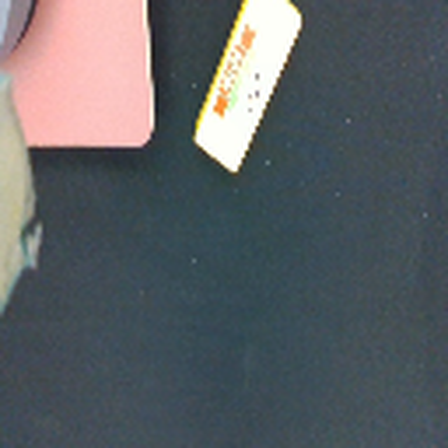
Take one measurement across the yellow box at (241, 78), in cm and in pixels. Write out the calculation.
Physical size: about 3.4 cm
Edges: (219, 70), (271, 90)
Size in the image = sqrt((271 - 219)^2 + (90 - 70)^2) = 56 px
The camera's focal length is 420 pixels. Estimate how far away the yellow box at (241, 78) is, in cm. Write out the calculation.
Depth = focal length * physical size / size in the image = 420 * 3.4 / 56 = 25.5 cm
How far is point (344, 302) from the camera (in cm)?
33.8
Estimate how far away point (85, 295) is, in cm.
32.2
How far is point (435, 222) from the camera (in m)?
0.321
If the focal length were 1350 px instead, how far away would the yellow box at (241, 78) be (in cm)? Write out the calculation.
Depth = focal length * physical size / size in the image = 1350 * 3.4 / 56 = 82.0 cm
